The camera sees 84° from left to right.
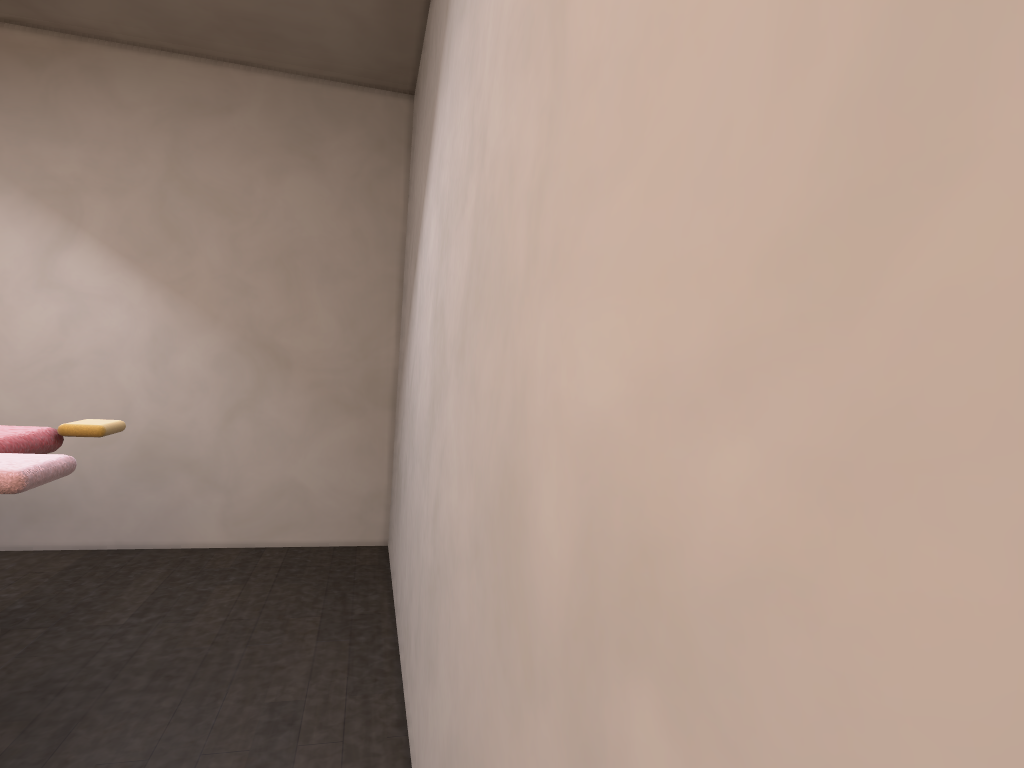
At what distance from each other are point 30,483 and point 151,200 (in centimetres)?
222.6

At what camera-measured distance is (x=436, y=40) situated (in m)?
2.024

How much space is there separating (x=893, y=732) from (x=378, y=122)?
139.68 inches

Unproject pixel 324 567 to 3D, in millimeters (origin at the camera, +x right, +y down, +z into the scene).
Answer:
(-956, 936, 2914)

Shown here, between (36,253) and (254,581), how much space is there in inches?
77.59

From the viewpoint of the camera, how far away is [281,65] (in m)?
3.031

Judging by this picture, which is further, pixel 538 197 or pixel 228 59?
pixel 228 59

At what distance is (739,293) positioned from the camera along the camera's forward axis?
0.273 metres

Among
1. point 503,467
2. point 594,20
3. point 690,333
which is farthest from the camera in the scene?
point 503,467

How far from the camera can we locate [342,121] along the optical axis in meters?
3.184

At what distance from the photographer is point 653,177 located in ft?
1.200

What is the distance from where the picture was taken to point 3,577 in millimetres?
2544

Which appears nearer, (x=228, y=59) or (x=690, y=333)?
(x=690, y=333)

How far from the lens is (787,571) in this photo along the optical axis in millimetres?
233

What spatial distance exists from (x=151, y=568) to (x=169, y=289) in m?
1.410

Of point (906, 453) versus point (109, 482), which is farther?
point (109, 482)

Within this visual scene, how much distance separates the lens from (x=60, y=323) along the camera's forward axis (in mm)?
2890

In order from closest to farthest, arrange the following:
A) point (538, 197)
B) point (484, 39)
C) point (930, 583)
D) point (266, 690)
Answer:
point (930, 583), point (538, 197), point (484, 39), point (266, 690)

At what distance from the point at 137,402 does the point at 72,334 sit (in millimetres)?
452

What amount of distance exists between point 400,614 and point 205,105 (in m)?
2.764

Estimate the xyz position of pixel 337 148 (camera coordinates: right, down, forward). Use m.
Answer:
(-0.972, -1.311, 3.183)

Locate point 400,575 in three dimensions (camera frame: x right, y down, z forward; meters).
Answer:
(-0.442, 0.759, 2.265)

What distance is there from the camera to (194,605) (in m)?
2.383
